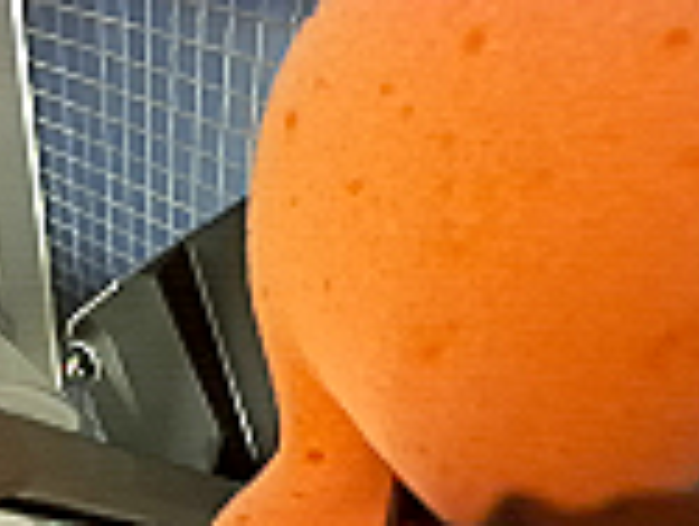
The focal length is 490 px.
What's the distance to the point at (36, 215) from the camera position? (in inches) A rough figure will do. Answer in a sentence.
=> Measured from the camera, the point at (36, 215) is 40 inches away.
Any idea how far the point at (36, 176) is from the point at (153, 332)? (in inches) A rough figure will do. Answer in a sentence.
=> The point at (36, 176) and the point at (153, 332) sit about 27 inches from each other.
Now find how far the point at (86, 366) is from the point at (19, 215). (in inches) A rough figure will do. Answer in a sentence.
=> The straight-line distance between the point at (19, 215) and the point at (86, 366) is 24 inches.
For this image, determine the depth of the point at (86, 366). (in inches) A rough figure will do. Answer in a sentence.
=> From the viewpoint of this photo, the point at (86, 366) is 23 inches away.
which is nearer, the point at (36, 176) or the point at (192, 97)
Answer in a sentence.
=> Of the point at (36, 176) and the point at (192, 97), nearest the camera position is the point at (192, 97).
